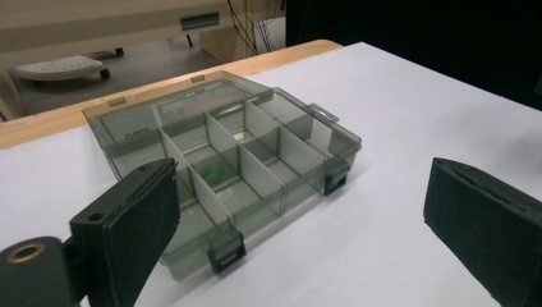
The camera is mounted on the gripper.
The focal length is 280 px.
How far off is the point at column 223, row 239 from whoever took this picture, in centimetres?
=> ~18.8 centimetres
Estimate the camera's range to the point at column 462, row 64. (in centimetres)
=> ~85.3 centimetres
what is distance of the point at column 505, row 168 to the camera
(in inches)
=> ~12.1 inches
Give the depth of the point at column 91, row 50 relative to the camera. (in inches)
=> ~46.3 inches
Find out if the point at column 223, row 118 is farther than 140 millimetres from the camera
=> yes
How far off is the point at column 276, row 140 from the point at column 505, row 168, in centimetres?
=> ~25.9 centimetres
